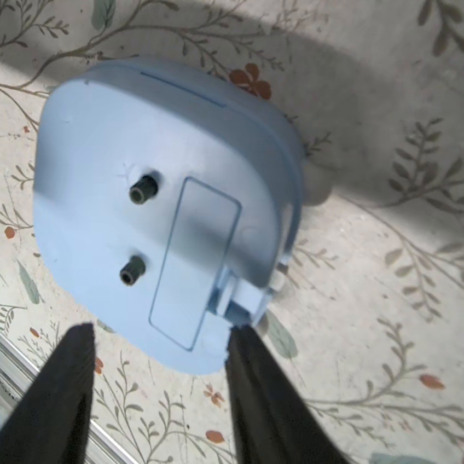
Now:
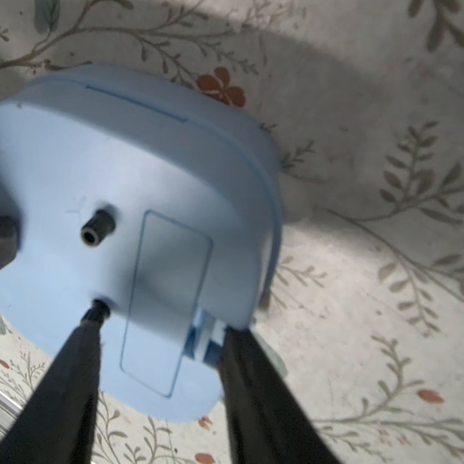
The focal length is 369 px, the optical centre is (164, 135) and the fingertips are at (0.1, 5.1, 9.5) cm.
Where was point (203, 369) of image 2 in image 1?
[223, 324]
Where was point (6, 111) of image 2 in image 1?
[74, 87]
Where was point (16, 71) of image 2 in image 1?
[72, 61]
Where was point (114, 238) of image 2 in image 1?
[155, 200]
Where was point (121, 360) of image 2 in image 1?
[150, 315]
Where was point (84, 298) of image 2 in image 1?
[123, 254]
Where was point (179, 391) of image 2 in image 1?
[200, 345]
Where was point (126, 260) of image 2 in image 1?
[164, 220]
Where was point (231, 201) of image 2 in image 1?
[259, 172]
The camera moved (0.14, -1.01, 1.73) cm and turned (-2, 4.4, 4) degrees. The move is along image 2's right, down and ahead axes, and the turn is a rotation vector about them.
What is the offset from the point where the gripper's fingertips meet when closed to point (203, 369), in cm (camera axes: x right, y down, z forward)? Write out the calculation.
Same point in image 1: (223, 324)
Lens distortion: small
With the camera's turn undone = (223, 324) rotated by (2, -4.4, -4) degrees = (206, 303)
Parallax in y = 303 - 369 = -66 px
Pixels from centre = 303 - 135 = 168 px
Depth = (focal length · move down - pixels from centre · move ahead) / parallax = (369 · (-1.01) - 168 · 1.73) / (-66) = (-372.69 - 290.64) / (-66) = -663.33 / (-66) = 10.1 cm
Right of the camera ≈ 1.1 cm
Down from the camera ≈ 6.0 cm
From the fingertips = (right, down, depth) - fingertips = (1.1, 6.0, 10.1) - (0.1, 5.1, 9.5) = (1.0, 0.9, 0.6) cm
Between the fingers? maybe
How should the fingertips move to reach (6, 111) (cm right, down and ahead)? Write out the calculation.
Same point in image 1: (74, 87)
Lens distortion: small, but non-square pixels can throw off triangulation
Depth ≈ 9.3 cm
Right of the camera = (x - centre x) · depth / focal length = (6 - 164) · 9.3 / 369 = -4.0 cm
Down from the camera = (y - centre y) · depth / focal length = (111 - 135) · 9.3 / 369 = -0.6 cm
From the fingertips = (right, down, depth) - fingertips = (-4.0, -0.6, 9.3) - (0.1, 5.1, 9.5) = (-4.1, -5.7, -0.2) cm
Between the fingers? no
